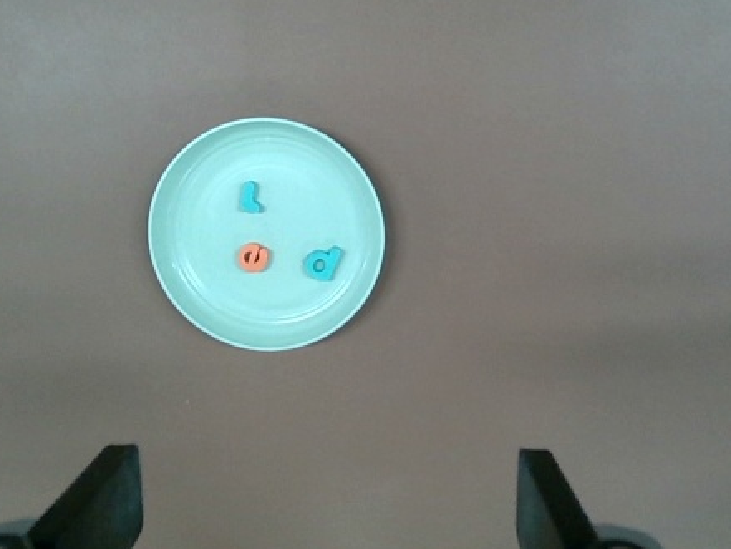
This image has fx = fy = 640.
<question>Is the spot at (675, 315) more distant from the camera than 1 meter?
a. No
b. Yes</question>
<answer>a.</answer>
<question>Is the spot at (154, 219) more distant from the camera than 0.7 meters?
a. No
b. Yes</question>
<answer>a.</answer>
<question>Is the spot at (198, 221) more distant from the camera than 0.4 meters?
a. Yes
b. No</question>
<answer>a.</answer>
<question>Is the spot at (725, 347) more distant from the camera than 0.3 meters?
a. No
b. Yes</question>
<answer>b.</answer>
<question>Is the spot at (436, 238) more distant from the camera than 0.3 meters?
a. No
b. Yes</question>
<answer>b.</answer>
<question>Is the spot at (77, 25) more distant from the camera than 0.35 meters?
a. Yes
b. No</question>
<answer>a.</answer>
